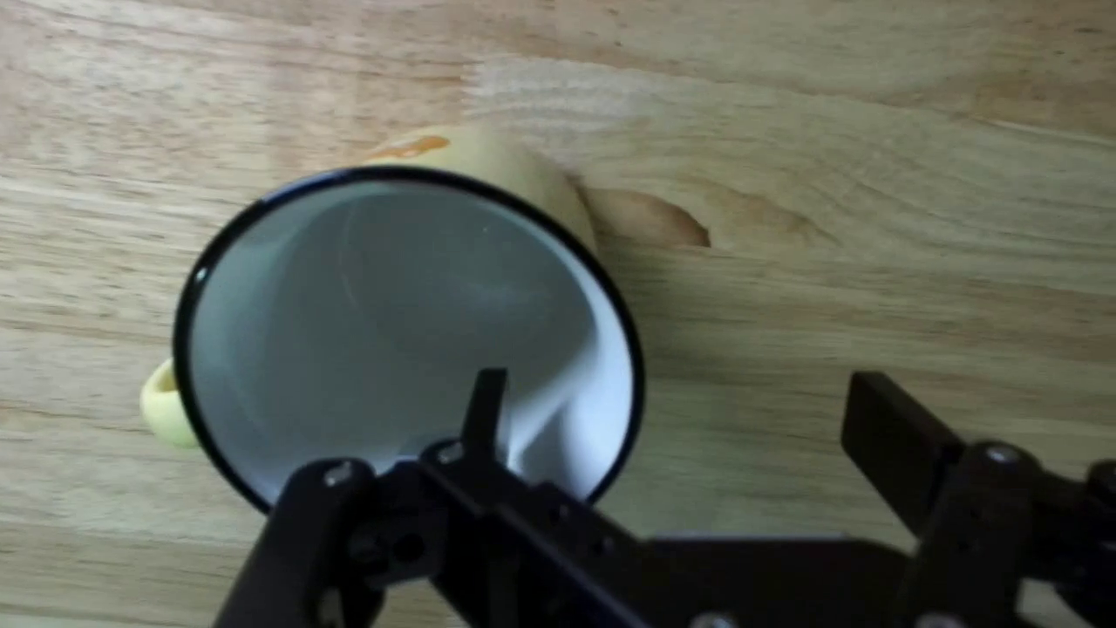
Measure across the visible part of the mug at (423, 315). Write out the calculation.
True size ~ 8.8 cm
Edge pixels: (174, 323), (628, 310)
Size in pixels = sqrt((628 - 174)**2 + (323 - 310)**2) = 454 px
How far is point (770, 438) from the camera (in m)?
0.24
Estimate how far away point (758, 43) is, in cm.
18.4
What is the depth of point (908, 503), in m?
0.13
